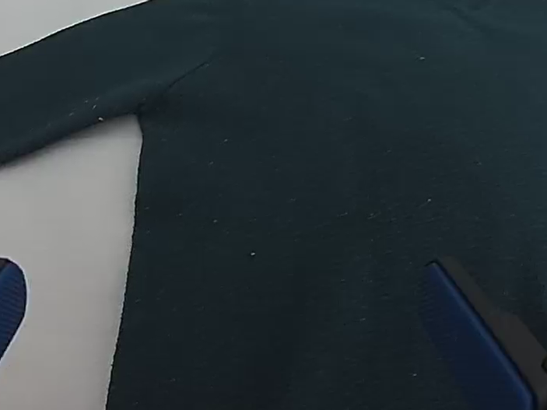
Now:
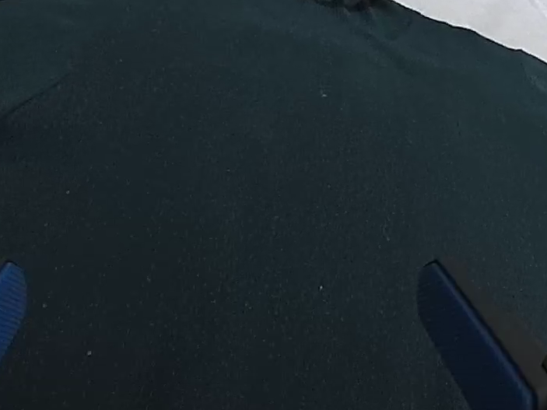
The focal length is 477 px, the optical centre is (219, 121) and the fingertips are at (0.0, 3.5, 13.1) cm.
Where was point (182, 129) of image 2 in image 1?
[310, 90]
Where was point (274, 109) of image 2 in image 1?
[382, 71]
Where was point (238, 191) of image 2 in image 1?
[358, 136]
